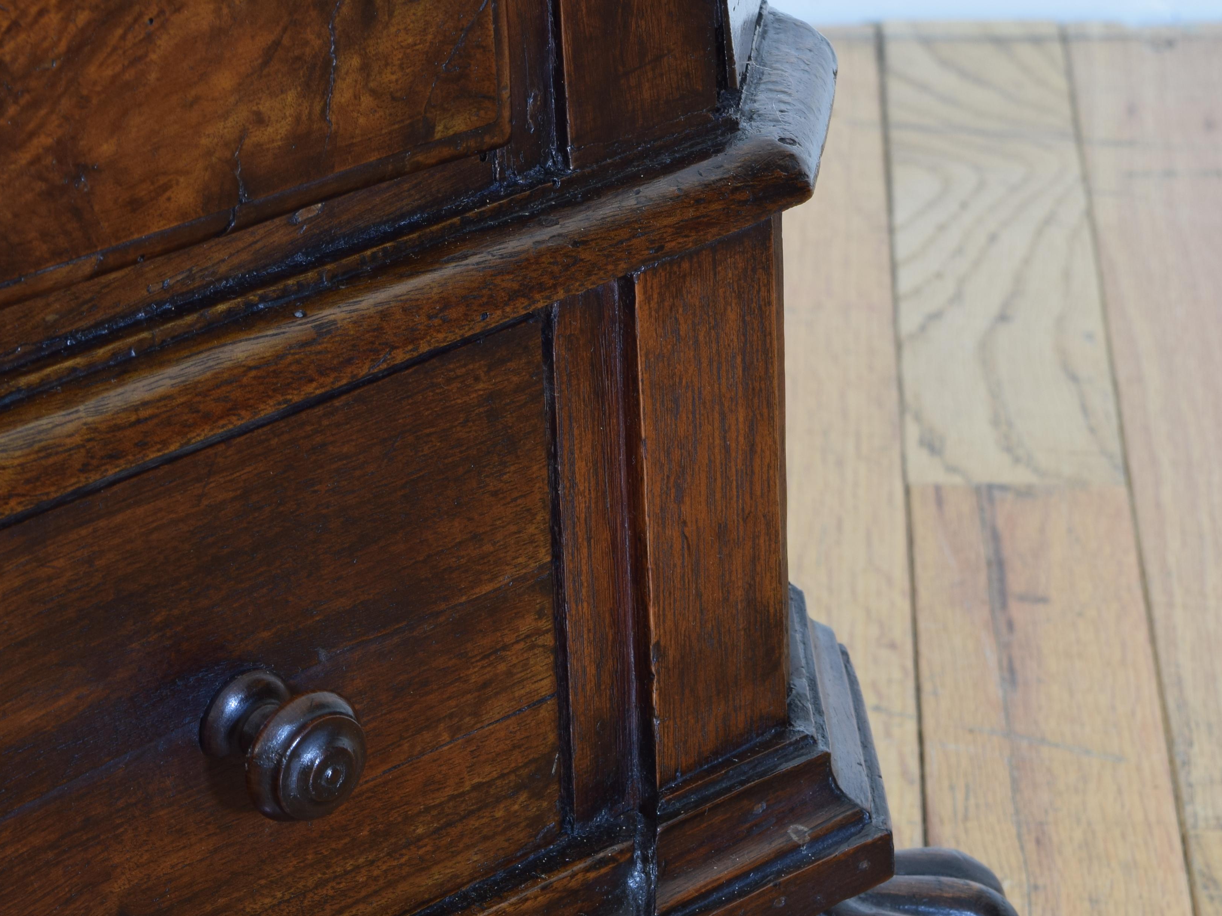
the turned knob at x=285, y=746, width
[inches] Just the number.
1.4
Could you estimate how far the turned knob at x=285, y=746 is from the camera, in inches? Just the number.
31.2
